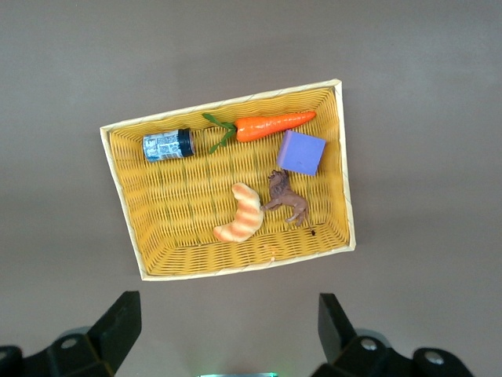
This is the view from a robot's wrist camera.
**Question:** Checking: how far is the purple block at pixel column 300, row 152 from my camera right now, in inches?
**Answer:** about 19.5 inches

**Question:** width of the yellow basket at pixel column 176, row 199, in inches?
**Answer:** about 15.0 inches

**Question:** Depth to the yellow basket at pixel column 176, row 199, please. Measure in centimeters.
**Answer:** about 57.2 centimeters

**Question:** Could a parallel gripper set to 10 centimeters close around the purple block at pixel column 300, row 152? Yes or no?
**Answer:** yes

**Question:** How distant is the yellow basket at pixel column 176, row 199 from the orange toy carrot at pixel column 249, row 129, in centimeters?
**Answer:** about 19.3 centimeters

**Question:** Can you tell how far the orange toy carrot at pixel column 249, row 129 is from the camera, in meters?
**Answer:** about 0.510 meters

